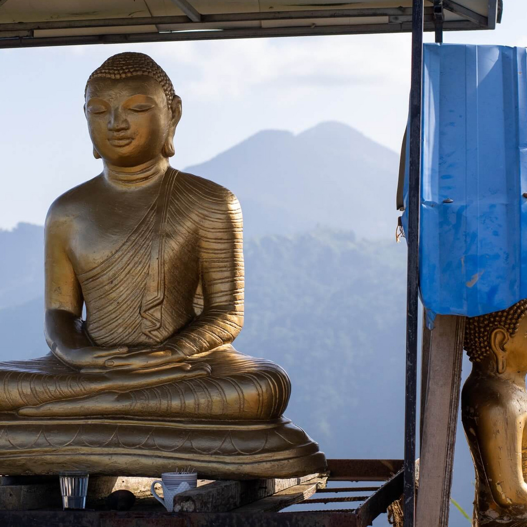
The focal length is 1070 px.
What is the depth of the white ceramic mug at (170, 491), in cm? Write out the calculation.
Opposite edges: (196, 472), (163, 506)
True size ~ 17.5 cm
Size in the image = sqrt((196 - 163)**2 + (506 - 472)**2) = 47 px
Distance = focal length * true size / size in the image = 1070 * 17.5 / 47 = 398.4 cm
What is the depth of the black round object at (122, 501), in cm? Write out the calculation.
Opposite edges: (105, 500), (136, 500)
True size ~ 12.2 cm
Size in the image = 136 - 105 = 31 px
Distance = focal length * true size / size in the image = 1070 * 12.2 / 31 = 421.1 cm
